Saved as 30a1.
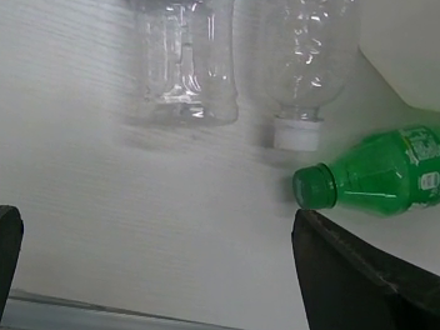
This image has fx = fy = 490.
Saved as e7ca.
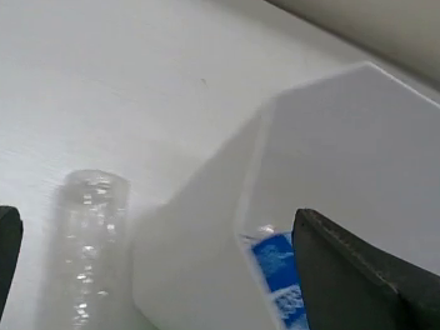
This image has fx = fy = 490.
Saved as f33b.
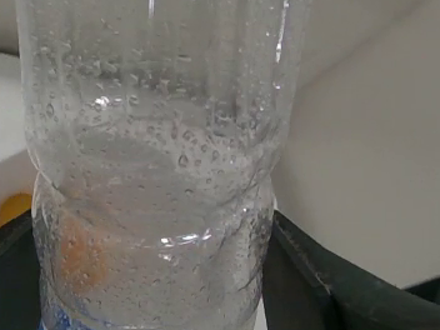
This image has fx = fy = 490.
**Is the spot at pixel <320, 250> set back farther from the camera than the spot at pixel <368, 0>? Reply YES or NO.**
NO

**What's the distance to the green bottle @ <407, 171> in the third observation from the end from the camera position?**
Roughly 33.2 cm from the viewpoint.

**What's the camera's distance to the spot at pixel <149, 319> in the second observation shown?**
Estimated at 49.3 cm.

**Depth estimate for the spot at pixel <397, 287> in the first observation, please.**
Maybe 8.8 cm.

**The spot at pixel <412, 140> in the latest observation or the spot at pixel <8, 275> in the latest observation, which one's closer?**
The nearer one is the spot at pixel <8, 275> in the latest observation.

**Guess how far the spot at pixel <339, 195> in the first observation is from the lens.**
Estimated at 34.1 cm.

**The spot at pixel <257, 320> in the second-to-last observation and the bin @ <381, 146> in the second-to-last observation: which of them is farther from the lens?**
The bin @ <381, 146> in the second-to-last observation lies farther out.

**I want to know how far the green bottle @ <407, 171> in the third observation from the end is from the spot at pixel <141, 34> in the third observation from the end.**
Close to 19.7 cm.

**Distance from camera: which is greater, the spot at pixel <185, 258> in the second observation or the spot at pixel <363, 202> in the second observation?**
The spot at pixel <363, 202> in the second observation lies farther out.

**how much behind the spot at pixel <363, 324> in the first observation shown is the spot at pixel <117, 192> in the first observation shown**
Approximately 24.0 cm.

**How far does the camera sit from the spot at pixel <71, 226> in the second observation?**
49.1 cm.

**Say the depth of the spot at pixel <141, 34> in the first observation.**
Looks like 32.7 cm.

